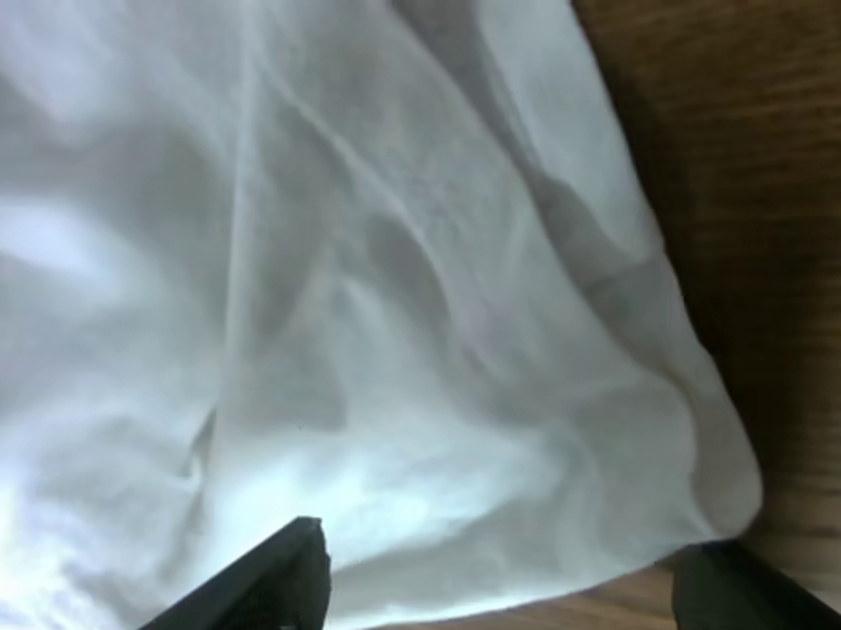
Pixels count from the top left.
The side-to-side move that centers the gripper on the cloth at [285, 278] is 41 millimeters to the left.
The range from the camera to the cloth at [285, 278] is 113 millimeters.
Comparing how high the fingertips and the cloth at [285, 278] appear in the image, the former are lower.
